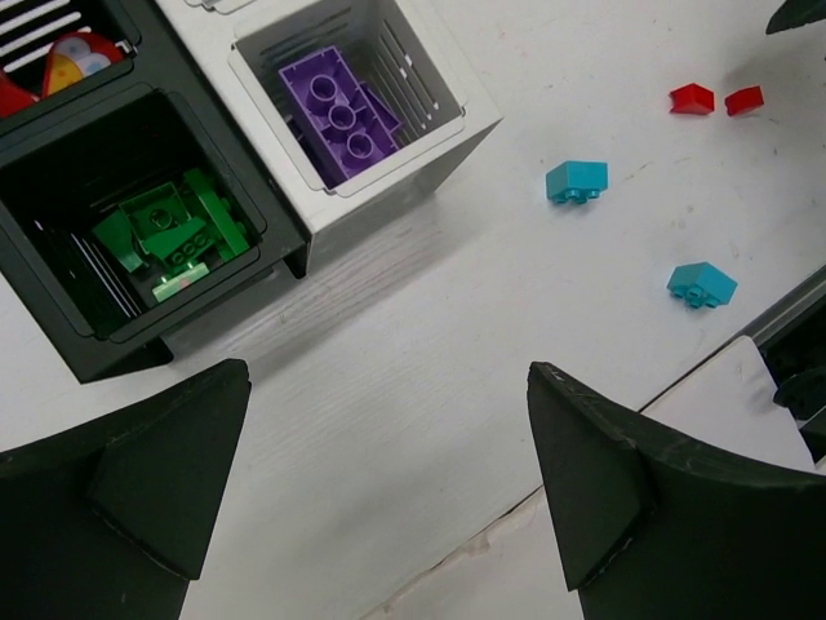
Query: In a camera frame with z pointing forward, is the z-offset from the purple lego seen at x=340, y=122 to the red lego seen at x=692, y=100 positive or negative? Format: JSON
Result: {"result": "positive"}
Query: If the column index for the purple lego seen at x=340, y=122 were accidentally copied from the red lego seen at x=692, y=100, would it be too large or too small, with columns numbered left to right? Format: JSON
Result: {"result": "too large"}
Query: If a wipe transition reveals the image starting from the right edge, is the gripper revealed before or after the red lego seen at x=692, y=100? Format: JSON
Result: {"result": "after"}
